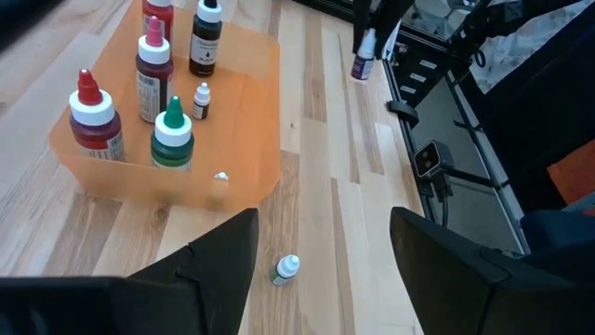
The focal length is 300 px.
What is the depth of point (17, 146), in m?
0.281
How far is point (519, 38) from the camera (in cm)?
230.7
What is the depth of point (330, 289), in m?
0.307
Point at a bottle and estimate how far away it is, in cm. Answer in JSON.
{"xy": [96, 124], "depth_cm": 22.5}
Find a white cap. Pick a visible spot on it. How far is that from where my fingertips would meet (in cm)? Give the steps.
Where the fingertips would meet: pixel (327, 223), depth ≈ 11.0 cm
White cap: pixel (288, 266), depth ≈ 26.7 cm
Ahead = object depth − fingertip depth = 26.7 − 11.0 = 15.7 cm
Right of the fingertips ≈ -2.0 cm
Down from the fingertips ≈ 6.6 cm
Straight-line distance = √(ahead² + right² + down²) = √(15.7² + (-2.0)² + 6.6²) = 17.1 cm
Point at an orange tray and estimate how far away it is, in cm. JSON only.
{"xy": [236, 135], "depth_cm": 38.4}
